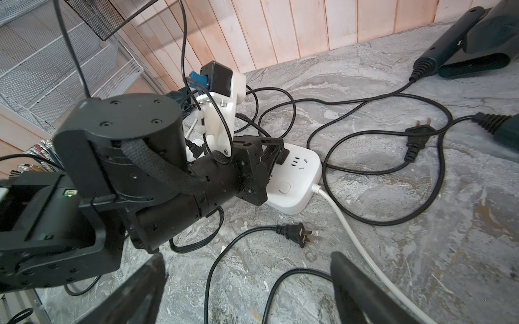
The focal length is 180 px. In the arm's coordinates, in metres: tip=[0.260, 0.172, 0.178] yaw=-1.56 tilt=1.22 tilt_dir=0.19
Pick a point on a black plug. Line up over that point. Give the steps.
Black plug: pixel (294, 233)
Going straight down, the gripper lands at: (314, 299)
Gap right in the image ≈ -0.005 m
Gap up in the image ≈ 0.062 m
Image right, in the arm's axes = (cos(yaw), sin(yaw)) = (cos(-1.56), sin(-1.56)) = (0.011, -1.000)
Image up, in the arm's axes = (-sin(yaw), cos(yaw)) = (1.000, 0.011)
Move = gap right × image right + gap up × image up = -0.005 × (0.011, -1.000) + 0.062 × (1.000, 0.011) = (0.062, 0.006) m
Goal = tip + move = (0.260, 0.172) + (0.062, 0.006) = (0.322, 0.178) m
Distance to move = √(0.062² + 0.006²) = 0.062 m
Lined up before the move (within 0.02 m)? 0.062 ≥ 0.02, so no
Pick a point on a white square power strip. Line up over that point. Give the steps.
White square power strip: pixel (294, 176)
Going straight down, the gripper lands at: (314, 299)
Gap right in the image ≈ 0.009 m, after correcting for the viewing angle (in raw pixels, the point is left of the landing spot)
Gap up in the image ≈ 0.136 m
Image right, in the arm's axes = (cos(yaw), sin(yaw)) = (cos(-1.56), sin(-1.56)) = (0.011, -1.000)
Image up, in the arm's axes = (-sin(yaw), cos(yaw)) = (1.000, 0.011)
Move = gap right × image right + gap up × image up = 0.009 × (0.011, -1.000) + 0.136 × (1.000, 0.011) = (0.136, -0.008) m
Goal = tip + move = (0.260, 0.172) + (0.136, -0.008) = (0.396, 0.164) m
Distance to move = √(0.136² + (-0.008)²) = 0.136 m
Lined up before the move (within 0.02 m)? 0.136 ≥ 0.02, so no
